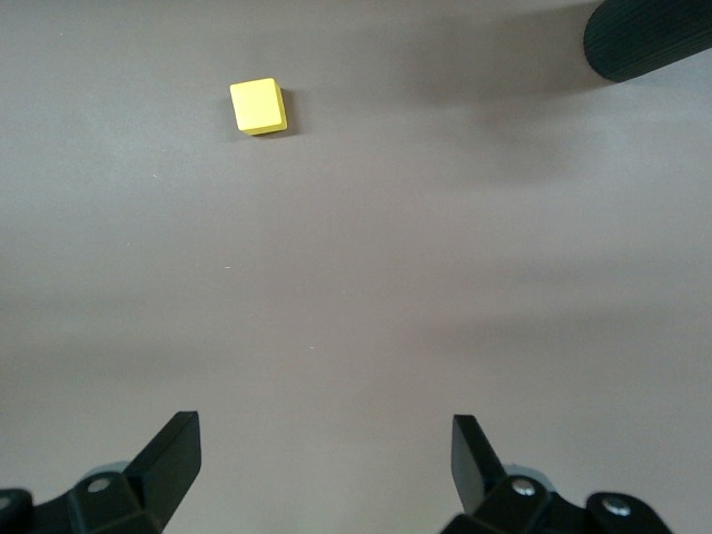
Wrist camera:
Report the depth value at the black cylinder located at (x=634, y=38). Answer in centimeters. Approximately 41.3 cm.
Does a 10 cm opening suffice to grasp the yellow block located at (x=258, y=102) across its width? Yes.
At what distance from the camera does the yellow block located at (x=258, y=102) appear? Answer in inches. Approximately 18.5 in.
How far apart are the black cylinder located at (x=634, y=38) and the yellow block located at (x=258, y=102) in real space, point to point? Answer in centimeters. Approximately 38.3 cm.
